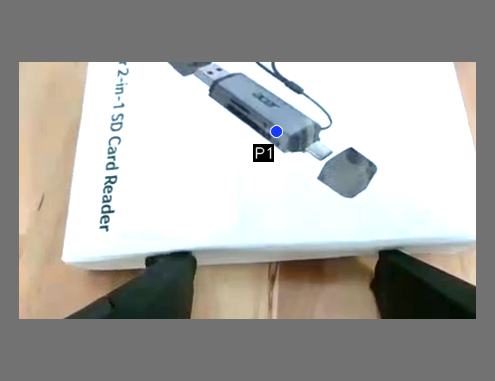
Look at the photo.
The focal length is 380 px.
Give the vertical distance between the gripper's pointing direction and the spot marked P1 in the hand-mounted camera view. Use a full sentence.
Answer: Relative to where the jaws point in the wrist view, the spot marked P1 is 34 mm up.
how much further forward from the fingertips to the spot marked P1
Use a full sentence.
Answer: Ignoring sideways offset, the spot marked P1 is ahead of the fingertips along the gripper's pointing direction by 16 mm.
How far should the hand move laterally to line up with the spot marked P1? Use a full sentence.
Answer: The left-right offset of the spot marked P1 with respect to the end effector is 4 mm to the left.
